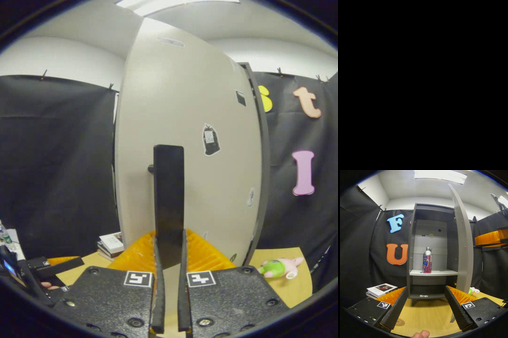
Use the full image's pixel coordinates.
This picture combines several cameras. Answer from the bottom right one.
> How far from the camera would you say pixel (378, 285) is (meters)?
about 0.553 m
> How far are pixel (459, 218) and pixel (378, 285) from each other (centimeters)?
about 93.0 cm
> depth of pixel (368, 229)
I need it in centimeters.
about 70.8 cm
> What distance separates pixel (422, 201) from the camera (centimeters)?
about 115.9 cm
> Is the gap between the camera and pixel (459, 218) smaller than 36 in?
yes
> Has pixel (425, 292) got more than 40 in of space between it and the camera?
no
